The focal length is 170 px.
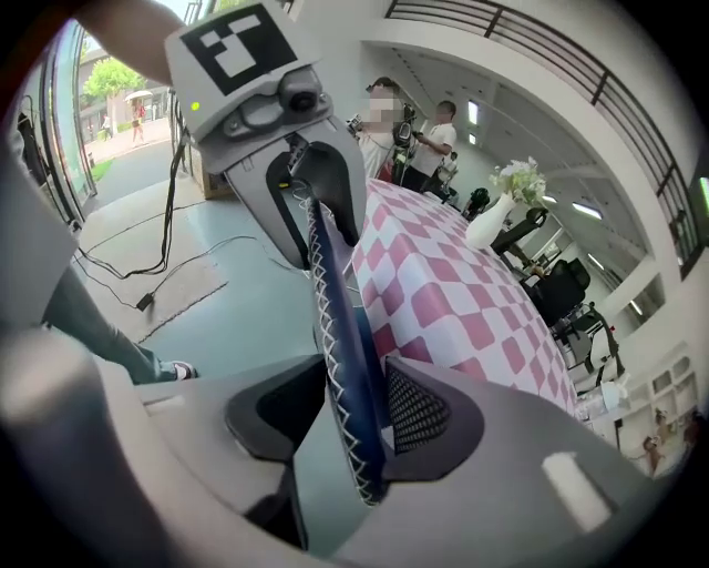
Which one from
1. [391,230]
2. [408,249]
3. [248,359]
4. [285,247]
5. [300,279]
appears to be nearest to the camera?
[285,247]

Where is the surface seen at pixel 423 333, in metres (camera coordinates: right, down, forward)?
(0.123, 0.097, 0.271)

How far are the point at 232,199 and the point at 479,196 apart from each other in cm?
597.4

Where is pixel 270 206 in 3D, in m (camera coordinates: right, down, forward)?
(-0.058, -0.050, 0.106)

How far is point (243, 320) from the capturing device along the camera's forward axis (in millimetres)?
789

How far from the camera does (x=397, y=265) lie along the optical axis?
0.355 meters

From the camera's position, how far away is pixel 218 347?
0.654 meters

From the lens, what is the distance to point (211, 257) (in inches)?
37.01

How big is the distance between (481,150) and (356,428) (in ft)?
21.704

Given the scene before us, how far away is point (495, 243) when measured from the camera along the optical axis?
3.827ft

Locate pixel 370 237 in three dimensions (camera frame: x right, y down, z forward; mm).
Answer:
(51, -116, 475)

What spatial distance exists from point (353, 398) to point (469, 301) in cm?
30.5

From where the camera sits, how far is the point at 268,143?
8.9 cm

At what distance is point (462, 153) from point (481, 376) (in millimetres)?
6442

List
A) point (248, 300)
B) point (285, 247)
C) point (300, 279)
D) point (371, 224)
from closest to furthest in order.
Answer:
point (285, 247) → point (371, 224) → point (248, 300) → point (300, 279)

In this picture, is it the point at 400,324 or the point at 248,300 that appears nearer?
the point at 400,324

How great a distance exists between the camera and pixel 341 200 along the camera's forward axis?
0.133 meters

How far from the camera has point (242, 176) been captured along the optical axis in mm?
89

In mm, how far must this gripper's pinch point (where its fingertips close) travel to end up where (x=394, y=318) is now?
269

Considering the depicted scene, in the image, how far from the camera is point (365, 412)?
7.9 cm

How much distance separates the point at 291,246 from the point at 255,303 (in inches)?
36.56

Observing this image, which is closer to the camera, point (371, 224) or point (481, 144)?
point (371, 224)

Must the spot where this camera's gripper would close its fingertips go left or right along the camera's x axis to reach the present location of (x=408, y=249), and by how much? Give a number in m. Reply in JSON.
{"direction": "right", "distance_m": 0.120}

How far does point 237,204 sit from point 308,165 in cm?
183.4

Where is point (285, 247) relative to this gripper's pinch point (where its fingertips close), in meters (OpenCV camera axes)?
(-0.044, -0.076, 0.013)

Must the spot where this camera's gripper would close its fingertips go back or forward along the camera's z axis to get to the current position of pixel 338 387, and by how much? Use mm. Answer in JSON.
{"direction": "back", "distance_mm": 21}

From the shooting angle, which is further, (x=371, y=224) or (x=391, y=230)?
(x=371, y=224)
